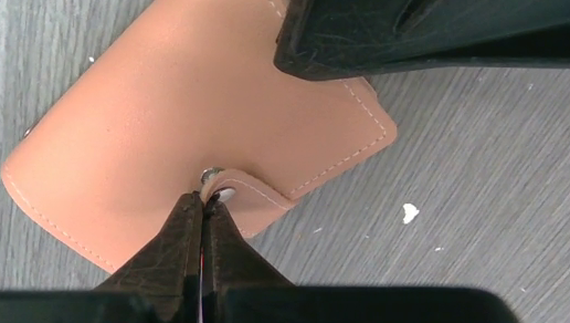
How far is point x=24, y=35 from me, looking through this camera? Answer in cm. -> 13.5
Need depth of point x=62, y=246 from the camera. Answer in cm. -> 18.3
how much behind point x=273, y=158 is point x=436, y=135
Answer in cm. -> 3.8
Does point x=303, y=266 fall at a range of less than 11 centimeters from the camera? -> no
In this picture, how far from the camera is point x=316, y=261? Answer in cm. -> 21.1
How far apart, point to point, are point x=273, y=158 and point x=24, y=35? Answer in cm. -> 8.5
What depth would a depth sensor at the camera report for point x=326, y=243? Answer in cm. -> 20.5
